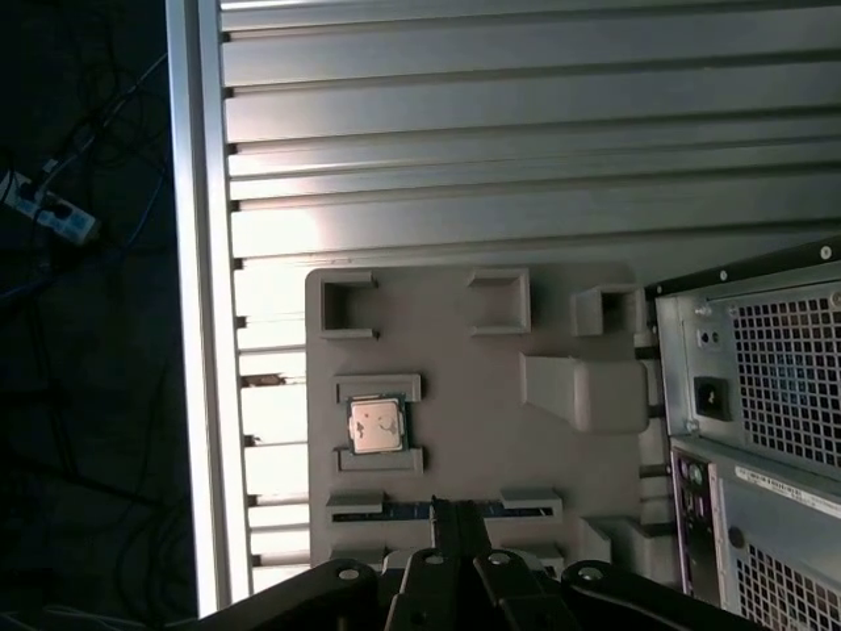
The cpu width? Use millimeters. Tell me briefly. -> Close to 34 millimetres.
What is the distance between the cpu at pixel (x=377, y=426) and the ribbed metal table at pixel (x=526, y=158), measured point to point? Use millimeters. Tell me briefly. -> I get 207 millimetres.
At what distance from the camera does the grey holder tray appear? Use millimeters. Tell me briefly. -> Around 343 millimetres.
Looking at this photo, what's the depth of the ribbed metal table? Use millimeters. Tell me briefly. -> Maybe 357 millimetres.
